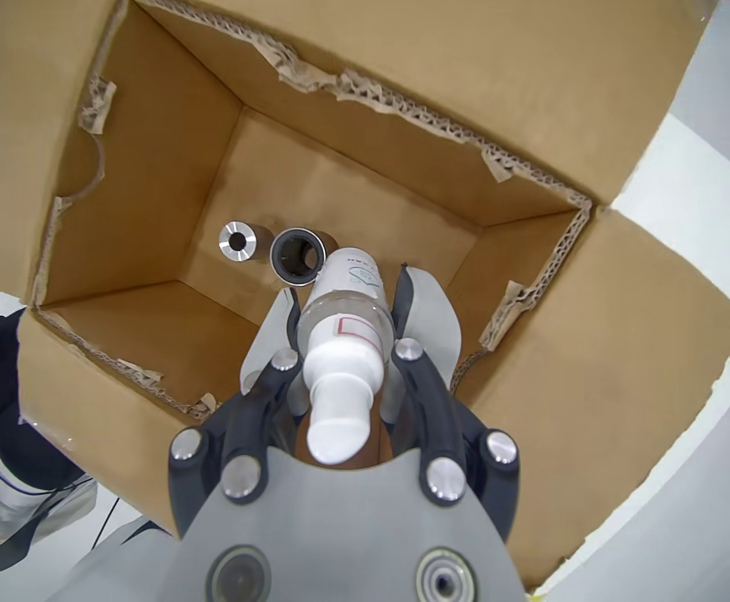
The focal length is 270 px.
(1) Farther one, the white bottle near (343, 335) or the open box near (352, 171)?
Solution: the open box
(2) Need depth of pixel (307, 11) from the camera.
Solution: 0.124 meters
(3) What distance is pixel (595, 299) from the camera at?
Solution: 0.133 meters
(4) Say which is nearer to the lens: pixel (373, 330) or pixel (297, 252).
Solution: pixel (373, 330)
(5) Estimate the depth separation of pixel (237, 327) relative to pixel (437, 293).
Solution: 0.190 meters
